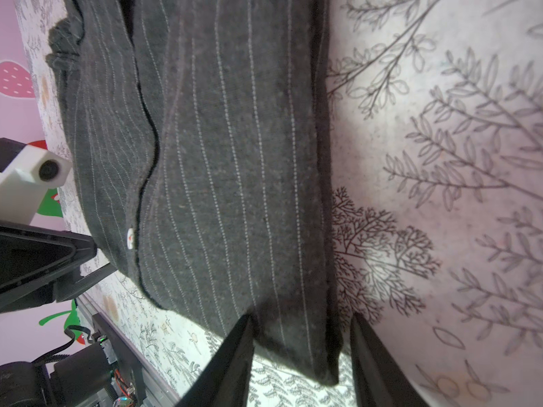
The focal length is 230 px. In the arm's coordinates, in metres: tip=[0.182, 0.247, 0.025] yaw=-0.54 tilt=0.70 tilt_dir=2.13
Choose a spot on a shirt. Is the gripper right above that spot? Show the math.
Shirt: pixel (226, 158)
Spot straight below the gripper: (300, 328)
Gap right in the image ≈ -0.018 m
Gap up in the image ≈ 0.065 m
Image right, in the arm's axes = (cos(yaw), sin(yaw)) = (cos(-0.54), sin(-0.54)) = (0.858, -0.514)
Image up, in the arm's axes = (-sin(yaw), cos(yaw)) = (0.514, 0.858)
Move = gap right × image right + gap up × image up = -0.018 × (0.858, -0.514) + 0.065 × (0.514, 0.858) = (0.018, 0.065) m
New position = tip + move = (0.182, 0.247) + (0.018, 0.065) = (0.200, 0.312) m
Distance to move = √(0.018² + 0.065²) = 0.067 m
Lined up (within 0.02 m)? 0.067 ≥ 0.02, so no
